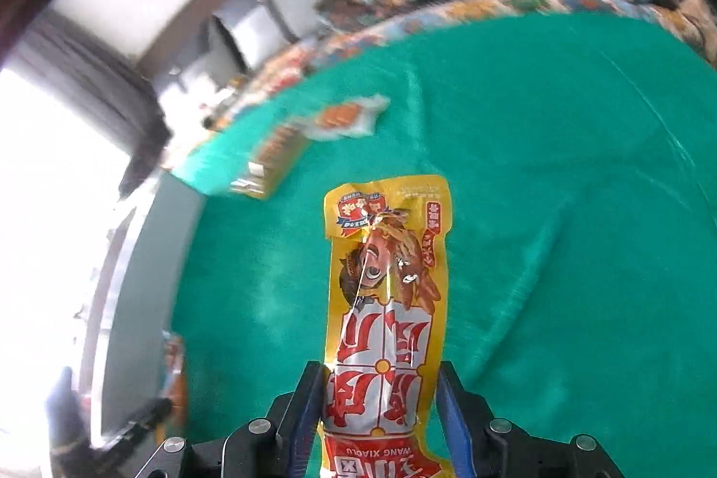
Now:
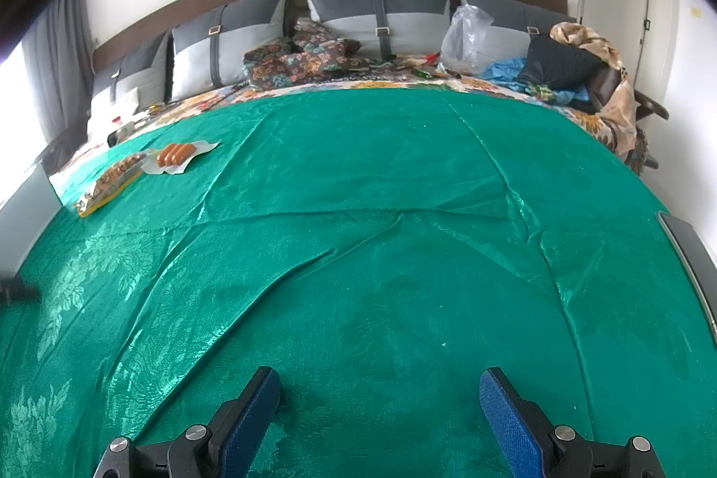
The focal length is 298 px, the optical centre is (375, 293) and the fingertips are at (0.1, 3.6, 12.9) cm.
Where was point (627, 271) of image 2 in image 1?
out of view
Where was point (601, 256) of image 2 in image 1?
out of view
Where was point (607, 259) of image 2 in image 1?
out of view
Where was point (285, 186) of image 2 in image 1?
[500, 138]
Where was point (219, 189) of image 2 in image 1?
[434, 145]
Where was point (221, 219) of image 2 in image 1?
[462, 175]
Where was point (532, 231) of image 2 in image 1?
[691, 170]
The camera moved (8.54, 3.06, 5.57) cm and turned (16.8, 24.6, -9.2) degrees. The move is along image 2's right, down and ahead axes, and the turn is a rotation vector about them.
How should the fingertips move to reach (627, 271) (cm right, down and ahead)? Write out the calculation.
Match in image 1: out of view, so can't triangulate
Depth by eye ≈ 15.4 cm
Right of the camera ≈ 17.8 cm
Down from the camera ≈ -1.6 cm
From the fingertips = (right, down, depth) - fingertips = (17.8, -1.6, 15.4) - (0.1, 3.6, 12.9) = (17.7, -5.2, 2.5) cm
Between the fingers? no
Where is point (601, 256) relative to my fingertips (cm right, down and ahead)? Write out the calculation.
Match in image 1: out of view, so can't triangulate
Depth by eye ≈ 16.3 cm
Right of the camera ≈ 15.8 cm
Down from the camera ≈ -2.6 cm
From the fingertips = (right, down, depth) - fingertips = (15.8, -2.6, 16.3) - (0.1, 3.6, 12.9) = (15.7, -6.2, 3.4) cm
Between the fingers? no
